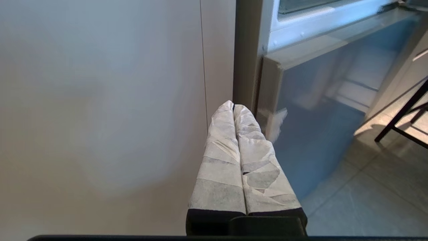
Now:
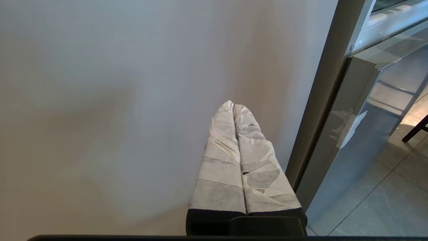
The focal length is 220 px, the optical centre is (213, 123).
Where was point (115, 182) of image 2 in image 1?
out of view
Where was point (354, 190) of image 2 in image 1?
[321, 189]
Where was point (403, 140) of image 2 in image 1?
[375, 140]
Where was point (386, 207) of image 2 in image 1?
[350, 205]
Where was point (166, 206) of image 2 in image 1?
[75, 199]
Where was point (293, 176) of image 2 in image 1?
hidden
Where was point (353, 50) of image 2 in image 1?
[268, 50]
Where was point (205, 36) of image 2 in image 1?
[62, 38]
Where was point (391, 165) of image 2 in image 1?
[360, 164]
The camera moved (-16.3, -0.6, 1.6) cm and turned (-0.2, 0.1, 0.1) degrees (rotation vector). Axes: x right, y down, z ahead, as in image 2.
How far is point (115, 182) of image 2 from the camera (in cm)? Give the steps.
In image 1: out of view, so can't triangulate
Depth ≈ 27.1 cm
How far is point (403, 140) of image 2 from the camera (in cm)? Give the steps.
In image 1: (375, 140)
Lens distortion: small
With the camera's turn undone = (375, 140) rotated by (0.2, -0.1, -0.1) degrees = (374, 139)
Shift in x = 374 - 403 = -29 px
Pixels from centre = 374 - 213 = 161 px
Depth = (focal length · move right - pixels from centre · move ahead) / shift = (220 · (-16.3) - 161 · 1.6) / (-29) = (-3586 - 257.6) / (-29) = -3843.6 / (-29) = 132.5 cm
